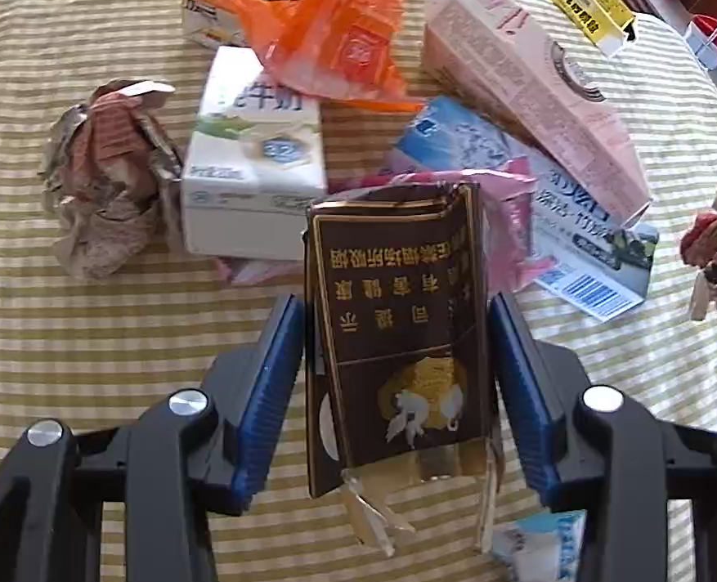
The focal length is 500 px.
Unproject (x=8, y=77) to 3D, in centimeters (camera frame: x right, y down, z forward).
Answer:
(-21.7, -11.3, 23.1)

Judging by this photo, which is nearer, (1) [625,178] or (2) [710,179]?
(1) [625,178]

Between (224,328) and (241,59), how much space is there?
0.127 meters

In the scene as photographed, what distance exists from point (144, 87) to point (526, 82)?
7.10 inches

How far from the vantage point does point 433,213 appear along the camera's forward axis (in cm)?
11.4

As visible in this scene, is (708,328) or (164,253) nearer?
(164,253)

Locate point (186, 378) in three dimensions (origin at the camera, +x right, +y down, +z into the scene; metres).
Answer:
(-0.074, 0.040, 0.208)

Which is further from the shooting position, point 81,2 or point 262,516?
point 81,2

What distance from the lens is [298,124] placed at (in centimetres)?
19.5

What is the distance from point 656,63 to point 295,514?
1.443 feet

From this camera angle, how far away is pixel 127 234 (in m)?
0.195

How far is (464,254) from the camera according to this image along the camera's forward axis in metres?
0.113

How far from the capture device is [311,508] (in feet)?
0.658

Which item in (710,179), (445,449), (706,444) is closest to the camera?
(706,444)

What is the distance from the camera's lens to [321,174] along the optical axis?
17.9 cm

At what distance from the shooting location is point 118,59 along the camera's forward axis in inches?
9.97

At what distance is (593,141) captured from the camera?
21.6 cm

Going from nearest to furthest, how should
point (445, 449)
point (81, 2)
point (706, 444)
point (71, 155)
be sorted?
point (706, 444)
point (445, 449)
point (71, 155)
point (81, 2)

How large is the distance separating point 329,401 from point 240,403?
0.104 feet

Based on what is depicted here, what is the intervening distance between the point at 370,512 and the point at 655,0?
257.1 cm

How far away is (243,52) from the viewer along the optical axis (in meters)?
0.226

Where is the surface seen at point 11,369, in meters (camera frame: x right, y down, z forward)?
(-0.157, 0.045, 0.190)

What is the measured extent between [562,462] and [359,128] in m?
0.231
